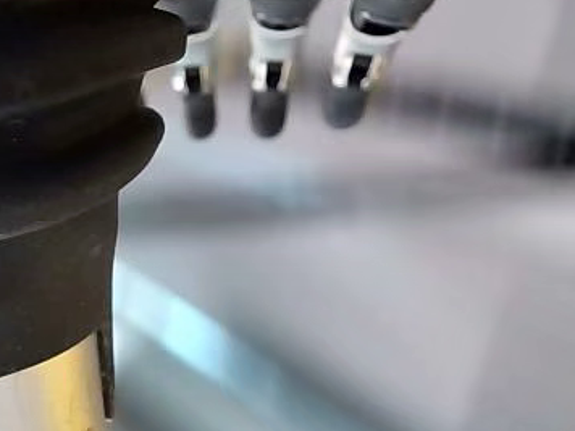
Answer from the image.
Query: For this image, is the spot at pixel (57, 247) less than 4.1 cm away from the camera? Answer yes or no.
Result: No
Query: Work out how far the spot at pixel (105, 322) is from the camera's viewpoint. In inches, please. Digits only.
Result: 3.1
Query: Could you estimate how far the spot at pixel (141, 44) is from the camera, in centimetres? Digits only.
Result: 5.4
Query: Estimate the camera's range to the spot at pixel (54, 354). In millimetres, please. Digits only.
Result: 71
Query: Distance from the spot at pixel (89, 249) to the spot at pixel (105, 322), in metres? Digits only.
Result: 0.017
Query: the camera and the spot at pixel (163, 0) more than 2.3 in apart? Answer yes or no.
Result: Yes
